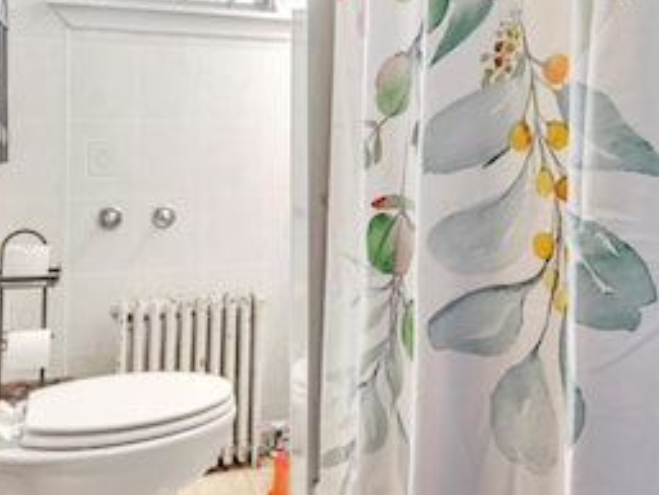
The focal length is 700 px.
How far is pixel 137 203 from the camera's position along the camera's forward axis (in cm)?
230

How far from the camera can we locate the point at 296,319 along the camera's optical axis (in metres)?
1.55

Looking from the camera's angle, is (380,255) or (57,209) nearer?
(380,255)

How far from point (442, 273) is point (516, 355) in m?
0.12

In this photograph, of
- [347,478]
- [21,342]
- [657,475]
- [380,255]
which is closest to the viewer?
[657,475]

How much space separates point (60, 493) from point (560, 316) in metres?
1.24

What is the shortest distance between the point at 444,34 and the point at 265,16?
5.46 feet

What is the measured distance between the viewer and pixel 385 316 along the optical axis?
106 centimetres

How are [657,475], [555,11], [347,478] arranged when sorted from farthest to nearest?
[347,478] > [555,11] > [657,475]

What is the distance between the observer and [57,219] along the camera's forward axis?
223 cm

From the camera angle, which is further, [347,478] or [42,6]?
[42,6]

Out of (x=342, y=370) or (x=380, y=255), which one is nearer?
(x=380, y=255)

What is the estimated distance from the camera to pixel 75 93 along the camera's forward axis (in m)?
2.20

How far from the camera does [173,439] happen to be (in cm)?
162

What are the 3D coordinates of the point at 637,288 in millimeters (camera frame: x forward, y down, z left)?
(556, 32, -252)

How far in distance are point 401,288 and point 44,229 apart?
5.00 ft

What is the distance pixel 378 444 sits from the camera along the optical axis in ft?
3.56

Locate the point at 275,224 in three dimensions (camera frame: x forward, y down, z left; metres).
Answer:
(2.43, -0.09, 0.17)

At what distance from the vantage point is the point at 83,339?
7.56 feet

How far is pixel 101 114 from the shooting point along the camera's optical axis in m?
2.23

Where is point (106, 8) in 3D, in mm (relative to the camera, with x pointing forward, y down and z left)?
(2170, -745, 677)

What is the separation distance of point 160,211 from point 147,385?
0.68 metres

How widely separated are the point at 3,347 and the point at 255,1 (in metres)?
1.29
